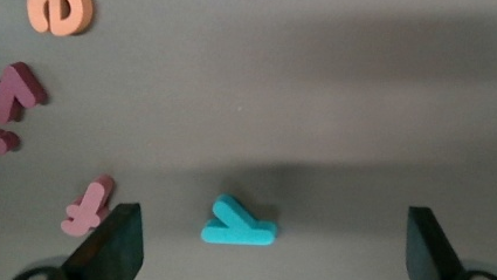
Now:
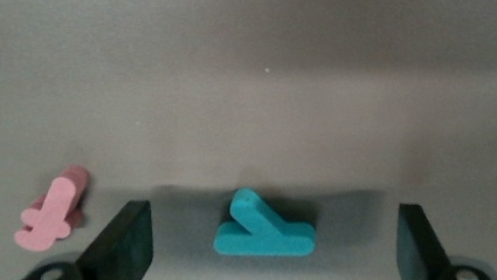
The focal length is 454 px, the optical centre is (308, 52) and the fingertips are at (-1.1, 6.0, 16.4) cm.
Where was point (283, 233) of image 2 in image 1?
[251, 227]
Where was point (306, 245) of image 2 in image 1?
[269, 237]
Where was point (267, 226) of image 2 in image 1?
[240, 222]
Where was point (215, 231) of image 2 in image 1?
[205, 223]
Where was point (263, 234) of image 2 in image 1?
[237, 228]
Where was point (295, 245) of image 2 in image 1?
[260, 236]
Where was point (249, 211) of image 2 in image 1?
[227, 210]
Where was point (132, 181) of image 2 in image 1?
[146, 184]
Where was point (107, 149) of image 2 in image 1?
[128, 161]
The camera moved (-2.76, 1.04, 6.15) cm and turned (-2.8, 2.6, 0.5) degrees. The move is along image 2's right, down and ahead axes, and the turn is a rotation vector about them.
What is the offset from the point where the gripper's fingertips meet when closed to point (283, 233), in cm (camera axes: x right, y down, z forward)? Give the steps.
Match in image 1: (251, 227)
Lens distortion: small
Without the rotation = (251, 227) rotated by (2.8, -2.6, -0.5) degrees = (233, 204)
Parallax in x = 233 - 283 = -50 px
Pixels from centre = 233 - 308 = -75 px
Depth = (focal length · move right - pixels from centre · move ahead) / parallax = (454 · (-2.76) - (-75) · 6.15) / (-50) = (-1253.04 - (-461.25)) / (-50) = -791.79 / (-50) = 15.8 cm
Right of the camera = (x - centre x) · depth / focal length = (283 - 308) · 15.8 / 454 = -0.9 cm
Down from the camera = (y - centre y) · depth / focal length = (233 - 52) · 15.8 / 454 = 6.3 cm
From the fingertips = (right, down, depth) - fingertips = (-0.9, 6.3, 15.8) - (-1.1, 6.0, 16.4) = (0.2, 0.3, -0.6) cm
Would closing now pinch that exact spot? yes
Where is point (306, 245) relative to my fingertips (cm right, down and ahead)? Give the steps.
Match in image 1: (269, 237)
Lens distortion: small
Without the rotation = (269, 237) rotated by (2.8, -2.6, -0.5) degrees = (251, 213)
Parallax in x = 251 - 306 = -55 px
Pixels from centre = 251 - 308 = -57 px
Depth = (focal length · move right - pixels from centre · move ahead) / parallax = (454 · (-2.76) - (-57) · 6.15) / (-55) = (-1253.04 - (-350.55)) / (-55) = -902.49 / (-55) = 16.4 cm
Right of the camera = (x - centre x) · depth / focal length = (306 - 308) · 16.4 / 454 = -0.1 cm
Down from the camera = (y - centre y) · depth / focal length = (245 - 52) · 16.4 / 454 = 7.0 cm
From the fingertips = (right, down, depth) - fingertips = (-0.1, 7.0, 16.4) - (-1.1, 6.0, 16.4) = (1.0, 1.0, 0.0) cm
Would closing now pinch that exact spot? yes
